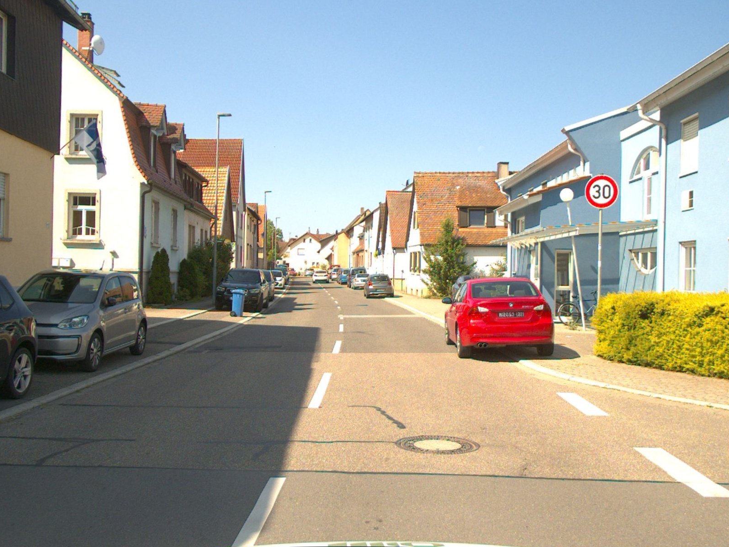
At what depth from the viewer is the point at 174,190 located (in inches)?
1283

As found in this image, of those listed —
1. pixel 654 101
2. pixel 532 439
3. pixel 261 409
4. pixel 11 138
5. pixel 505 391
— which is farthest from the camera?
pixel 654 101

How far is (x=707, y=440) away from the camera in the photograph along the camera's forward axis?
23.6 feet

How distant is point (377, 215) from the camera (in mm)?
77127

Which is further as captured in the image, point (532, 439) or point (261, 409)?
point (261, 409)

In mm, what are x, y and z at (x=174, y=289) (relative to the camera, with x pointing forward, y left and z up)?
(33973, 8819, -705)

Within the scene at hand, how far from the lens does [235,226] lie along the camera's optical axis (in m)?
59.5

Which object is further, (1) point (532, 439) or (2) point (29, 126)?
(2) point (29, 126)

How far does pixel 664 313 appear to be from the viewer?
11.8 metres

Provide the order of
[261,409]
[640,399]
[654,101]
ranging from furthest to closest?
1. [654,101]
2. [640,399]
3. [261,409]

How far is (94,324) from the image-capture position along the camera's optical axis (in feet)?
36.4

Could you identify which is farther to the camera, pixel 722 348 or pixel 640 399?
pixel 722 348

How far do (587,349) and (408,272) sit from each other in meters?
36.1

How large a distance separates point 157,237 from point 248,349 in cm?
1661

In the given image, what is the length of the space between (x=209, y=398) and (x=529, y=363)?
239 inches

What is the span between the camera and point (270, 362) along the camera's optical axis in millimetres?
13137

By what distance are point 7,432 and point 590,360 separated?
32.3ft

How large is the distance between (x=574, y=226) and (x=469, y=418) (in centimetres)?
1667

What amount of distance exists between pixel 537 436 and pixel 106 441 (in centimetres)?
408

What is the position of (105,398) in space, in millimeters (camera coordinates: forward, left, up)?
(9013, 3202, -1471)

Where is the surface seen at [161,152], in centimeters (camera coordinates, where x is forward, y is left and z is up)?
(3265, 909, 516)

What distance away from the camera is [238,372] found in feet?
38.5

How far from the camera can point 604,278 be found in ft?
76.8
